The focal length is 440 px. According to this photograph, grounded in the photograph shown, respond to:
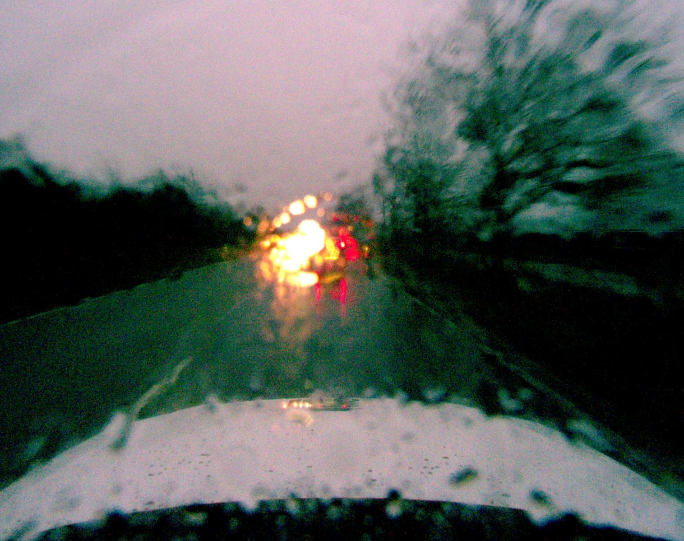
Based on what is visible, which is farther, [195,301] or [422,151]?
[422,151]

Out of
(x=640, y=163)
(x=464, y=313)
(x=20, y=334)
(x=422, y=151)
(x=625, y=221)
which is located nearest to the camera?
(x=20, y=334)

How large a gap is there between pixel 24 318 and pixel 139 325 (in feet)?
8.29

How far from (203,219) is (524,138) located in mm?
29174

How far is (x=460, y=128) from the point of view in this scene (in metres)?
15.0

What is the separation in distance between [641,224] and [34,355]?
11.7m

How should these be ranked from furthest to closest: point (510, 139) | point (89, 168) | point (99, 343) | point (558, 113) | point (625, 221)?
point (89, 168) > point (510, 139) > point (625, 221) > point (558, 113) > point (99, 343)

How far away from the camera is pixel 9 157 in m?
14.0

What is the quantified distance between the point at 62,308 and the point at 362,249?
850 inches

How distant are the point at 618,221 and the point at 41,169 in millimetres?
18762

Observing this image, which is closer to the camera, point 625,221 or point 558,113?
point 558,113

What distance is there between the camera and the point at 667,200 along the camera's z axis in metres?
9.74

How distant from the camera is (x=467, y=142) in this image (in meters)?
15.4

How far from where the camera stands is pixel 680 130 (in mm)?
11672

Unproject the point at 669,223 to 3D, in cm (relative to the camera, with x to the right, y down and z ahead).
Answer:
(694, -102, 968)

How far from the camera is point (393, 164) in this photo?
90.3 ft

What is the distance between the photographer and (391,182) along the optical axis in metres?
38.6

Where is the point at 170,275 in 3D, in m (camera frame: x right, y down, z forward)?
(-6.44, 0.16, 16.11)

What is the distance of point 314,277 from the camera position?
63.1ft

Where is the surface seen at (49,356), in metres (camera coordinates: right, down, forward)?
(-3.80, 1.09, 5.58)

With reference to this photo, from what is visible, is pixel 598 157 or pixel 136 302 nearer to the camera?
pixel 136 302

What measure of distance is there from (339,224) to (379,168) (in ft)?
47.7

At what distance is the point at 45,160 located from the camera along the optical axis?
15.6 m
